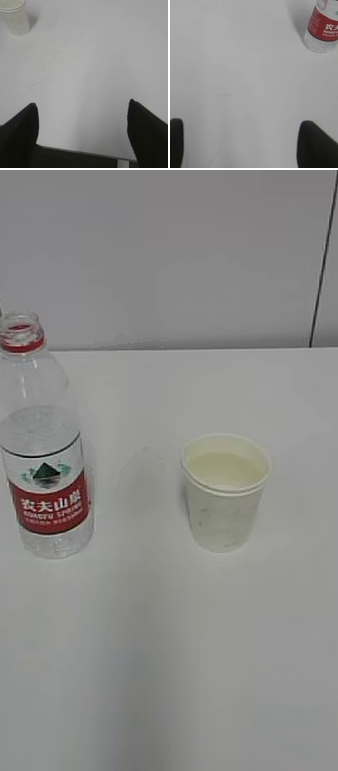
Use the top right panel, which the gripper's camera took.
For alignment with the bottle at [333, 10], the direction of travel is right.
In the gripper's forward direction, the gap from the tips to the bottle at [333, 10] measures 309 mm.
